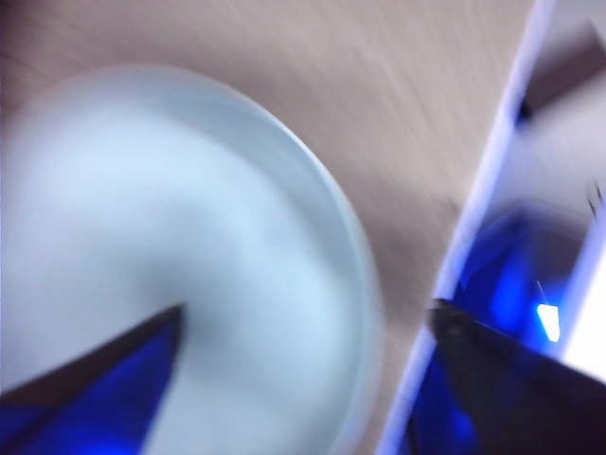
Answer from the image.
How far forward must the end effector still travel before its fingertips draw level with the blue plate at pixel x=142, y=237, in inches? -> 3.4
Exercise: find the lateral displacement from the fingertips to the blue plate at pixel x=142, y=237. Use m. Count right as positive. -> -0.084
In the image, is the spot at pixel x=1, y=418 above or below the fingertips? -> below
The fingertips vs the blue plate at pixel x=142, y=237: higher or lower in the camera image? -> lower
